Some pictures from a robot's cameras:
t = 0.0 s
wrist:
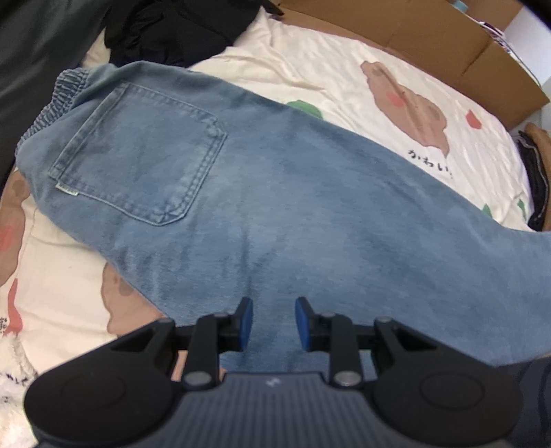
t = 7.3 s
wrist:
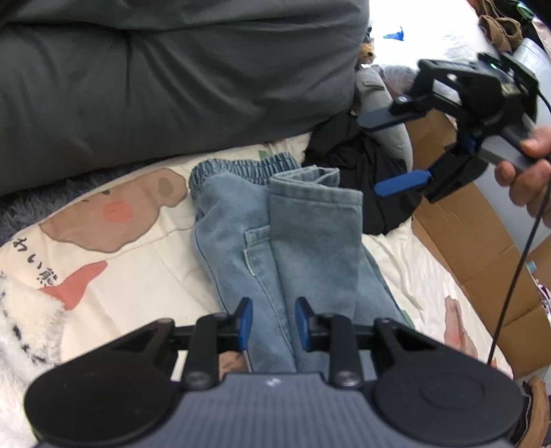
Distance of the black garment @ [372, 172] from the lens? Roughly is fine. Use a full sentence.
The camera depth at the black garment @ [372, 172] is 48 centimeters.
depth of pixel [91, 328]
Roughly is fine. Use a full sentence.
The distance between the camera and pixel [91, 328] comes out to 17 centimeters.
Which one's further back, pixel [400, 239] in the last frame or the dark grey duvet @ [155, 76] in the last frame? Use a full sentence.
Checking pixel [400, 239] in the last frame against the dark grey duvet @ [155, 76] in the last frame, the farther from the camera turns out to be pixel [400, 239] in the last frame.
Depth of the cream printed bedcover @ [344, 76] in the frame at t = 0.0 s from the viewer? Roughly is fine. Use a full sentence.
The distance from the camera to the cream printed bedcover @ [344, 76] in the frame at t = 0.0 s is 34 centimeters.
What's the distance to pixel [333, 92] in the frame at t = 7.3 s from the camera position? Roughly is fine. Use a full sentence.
The picture puts pixel [333, 92] in the frame at t = 7.3 s at a depth of 43 centimeters.
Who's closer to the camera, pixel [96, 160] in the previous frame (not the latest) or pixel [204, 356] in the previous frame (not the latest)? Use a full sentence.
Of the two, pixel [96, 160] in the previous frame (not the latest) and pixel [204, 356] in the previous frame (not the latest), the one nearest the camera is pixel [204, 356] in the previous frame (not the latest).
